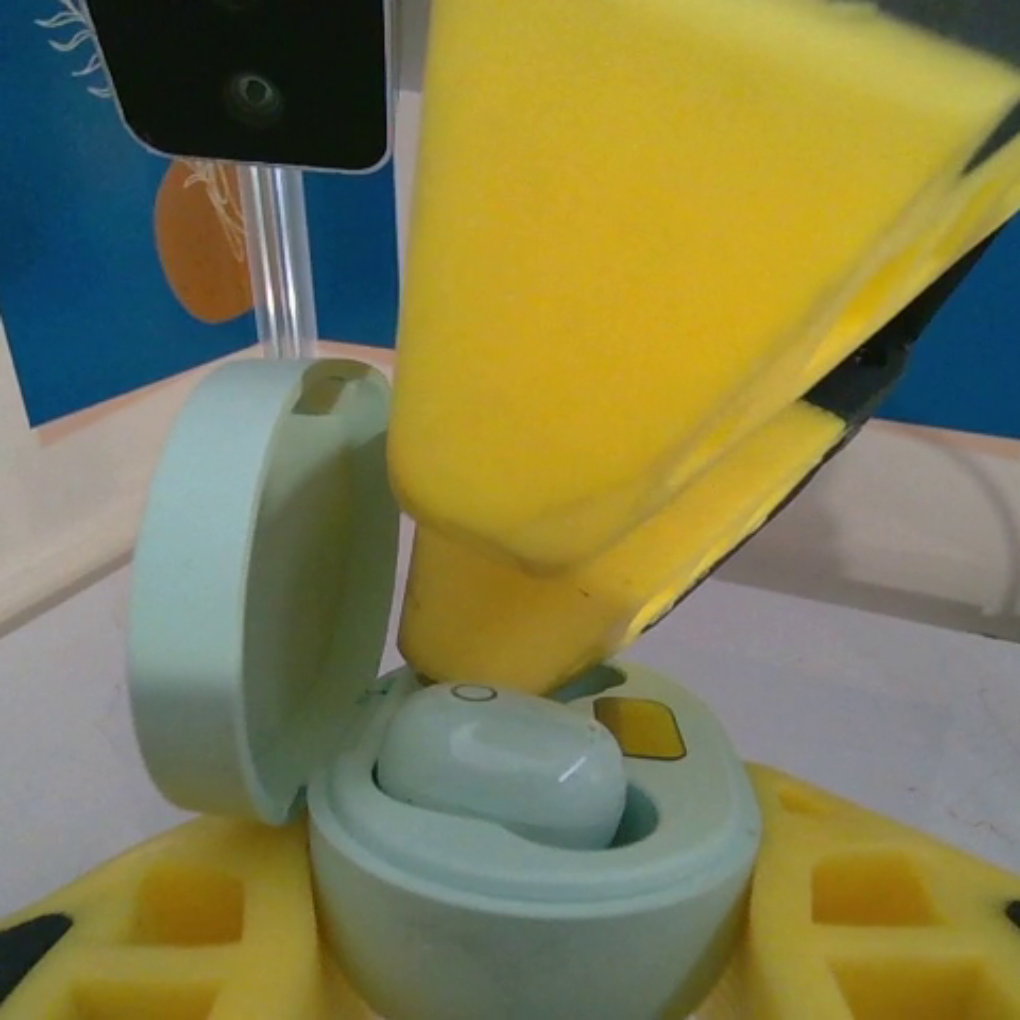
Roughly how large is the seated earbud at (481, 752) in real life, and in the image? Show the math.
Physical size ≈ 2.0 cm
Edges: (390, 725), (626, 796)
Size in the image = √((626 - 390)² + (796 - 725)²) = 246 px
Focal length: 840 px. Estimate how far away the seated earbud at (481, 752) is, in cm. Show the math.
Depth = focal length · physical size / size in the image = 840 · 2.0 / 246 = 6.8 cm
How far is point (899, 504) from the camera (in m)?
0.656
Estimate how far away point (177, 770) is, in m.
0.060
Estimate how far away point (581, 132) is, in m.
0.044
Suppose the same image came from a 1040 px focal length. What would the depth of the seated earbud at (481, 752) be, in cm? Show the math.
Depth = focal length · physical size / size in the image = 1040 · 2.0 / 246 = 8.5 cm
